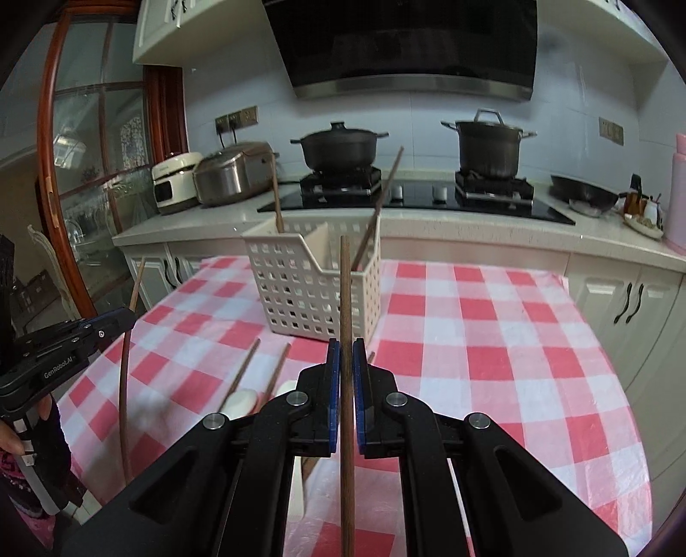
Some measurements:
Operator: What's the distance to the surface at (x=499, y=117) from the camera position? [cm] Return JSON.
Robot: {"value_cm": 55}
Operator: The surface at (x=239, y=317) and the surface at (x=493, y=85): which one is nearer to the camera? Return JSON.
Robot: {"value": "surface at (x=239, y=317)"}
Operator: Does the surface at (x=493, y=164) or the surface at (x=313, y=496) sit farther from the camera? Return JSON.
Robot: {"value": "surface at (x=493, y=164)"}
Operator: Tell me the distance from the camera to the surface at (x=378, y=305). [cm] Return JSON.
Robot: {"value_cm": 35}
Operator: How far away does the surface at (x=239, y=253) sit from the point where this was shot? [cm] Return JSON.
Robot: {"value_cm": 64}
